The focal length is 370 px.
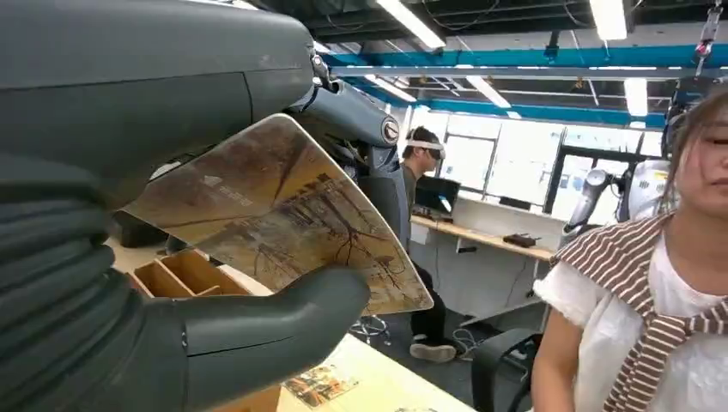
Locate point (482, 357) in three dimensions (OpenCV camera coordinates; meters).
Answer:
(0.225, 0.293, 0.724)

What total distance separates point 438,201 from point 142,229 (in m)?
1.99

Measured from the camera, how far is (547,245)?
2175 millimetres

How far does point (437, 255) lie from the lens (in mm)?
2470

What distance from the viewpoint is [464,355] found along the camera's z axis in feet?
6.73

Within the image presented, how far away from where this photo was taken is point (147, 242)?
78.9cm

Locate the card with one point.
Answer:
(282, 215)

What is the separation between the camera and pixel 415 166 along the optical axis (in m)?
1.97

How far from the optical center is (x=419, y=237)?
2.46 meters

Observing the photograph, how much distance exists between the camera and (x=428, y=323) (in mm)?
2013

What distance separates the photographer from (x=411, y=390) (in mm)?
467

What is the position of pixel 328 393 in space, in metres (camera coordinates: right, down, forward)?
(-0.046, 0.212, 0.422)

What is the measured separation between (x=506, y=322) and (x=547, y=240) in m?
0.56

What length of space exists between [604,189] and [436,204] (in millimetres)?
1141
